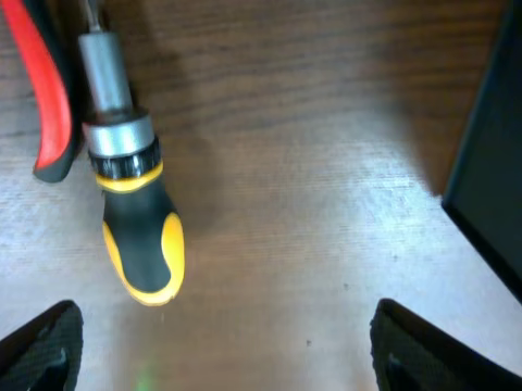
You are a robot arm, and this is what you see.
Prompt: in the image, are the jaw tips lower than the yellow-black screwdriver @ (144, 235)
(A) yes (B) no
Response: A

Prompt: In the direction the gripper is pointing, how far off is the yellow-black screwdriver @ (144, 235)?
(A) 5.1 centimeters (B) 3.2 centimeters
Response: B

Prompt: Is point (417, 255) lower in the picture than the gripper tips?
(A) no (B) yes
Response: A

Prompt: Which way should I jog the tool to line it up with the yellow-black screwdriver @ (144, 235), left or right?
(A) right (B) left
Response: B

